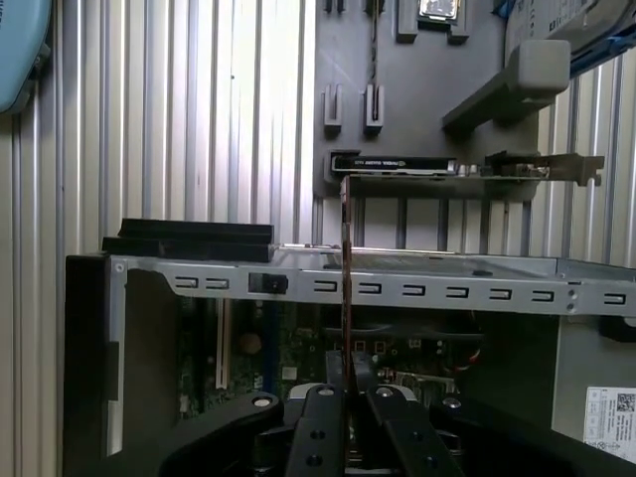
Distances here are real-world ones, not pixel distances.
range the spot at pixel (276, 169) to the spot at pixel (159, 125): 11.4 cm
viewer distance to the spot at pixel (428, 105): 35.4 cm
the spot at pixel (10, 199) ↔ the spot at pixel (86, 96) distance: 11.8 cm
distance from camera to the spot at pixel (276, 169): 35.9 cm
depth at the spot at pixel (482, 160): 35.7 cm
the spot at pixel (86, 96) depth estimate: 35.4 cm
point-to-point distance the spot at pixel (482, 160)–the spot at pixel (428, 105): 7.0 cm
